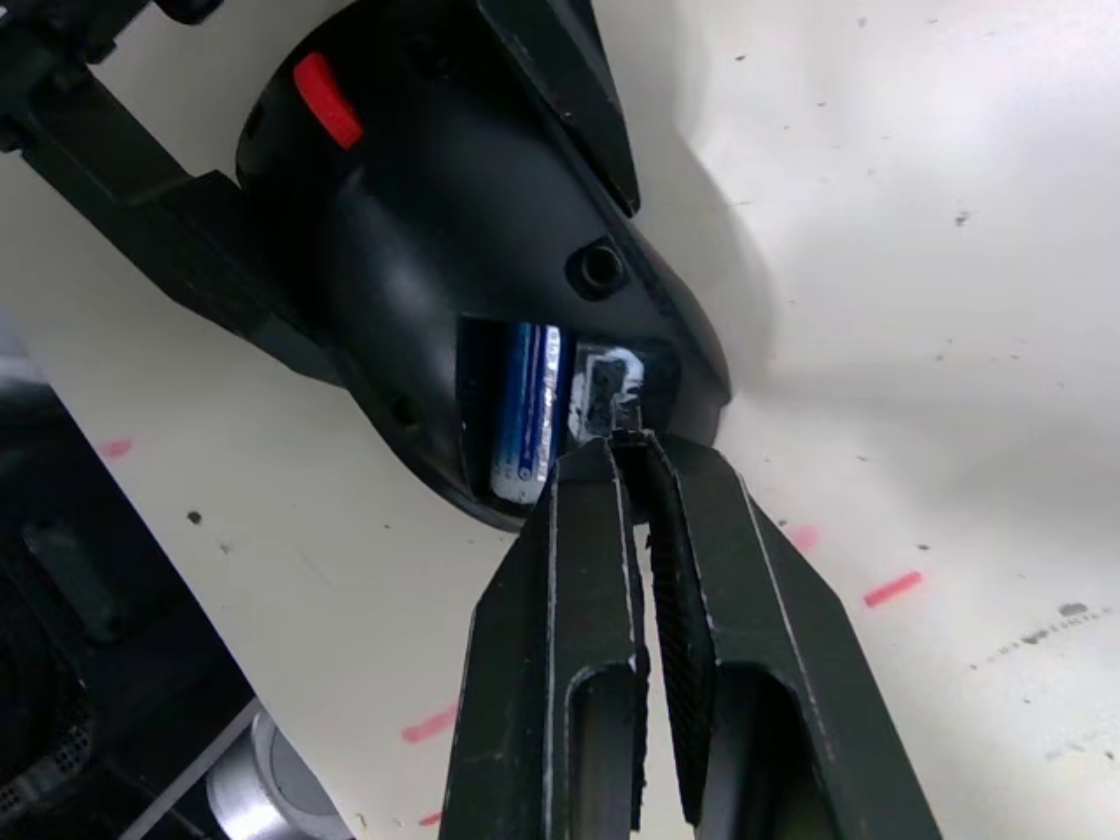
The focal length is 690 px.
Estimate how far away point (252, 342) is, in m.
0.124
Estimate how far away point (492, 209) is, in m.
0.112
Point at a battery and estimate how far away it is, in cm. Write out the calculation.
Pixel: (527, 447)
Edges: (519, 503), (544, 326)
Apparent size = sqrt((544 - 519)^2 + (503 - 326)^2) = 179 px
Physical size: about 3.3 cm
Depth = focal length * physical size / apparent size = 690 * 3.3 / 179 = 12.7 cm
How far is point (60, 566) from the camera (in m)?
0.274
